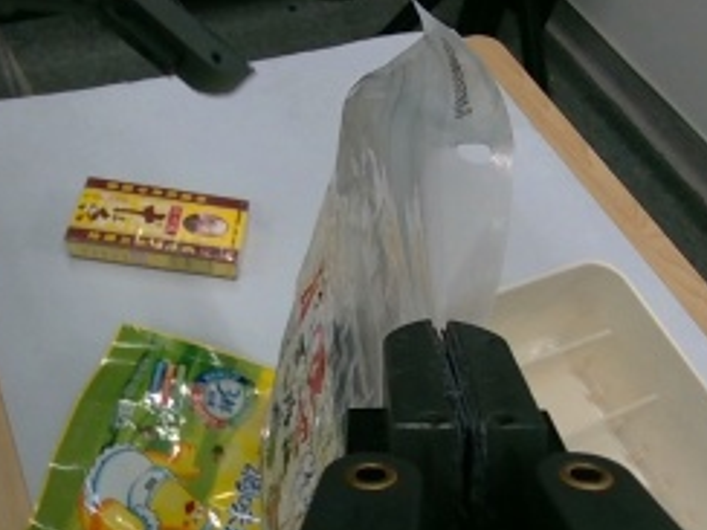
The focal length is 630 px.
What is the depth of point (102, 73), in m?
1.431
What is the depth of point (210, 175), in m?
0.515
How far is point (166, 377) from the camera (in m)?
0.389
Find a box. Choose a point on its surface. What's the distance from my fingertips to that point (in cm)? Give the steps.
Where the fingertips would meet: pixel (433, 369), depth ≈ 11.2 cm
Box: pixel (140, 224), depth ≈ 44.9 cm
Forward = object depth − fingertip depth = 44.9 − 11.2 = 33.7 cm
Right of the fingertips ≈ -18.2 cm
Down from the fingertips ≈ -8.4 cm
Total distance = √(forward² + right² + down²) = √(33.7² + (-18.2)² + (-8.4)²) = 39.2 cm
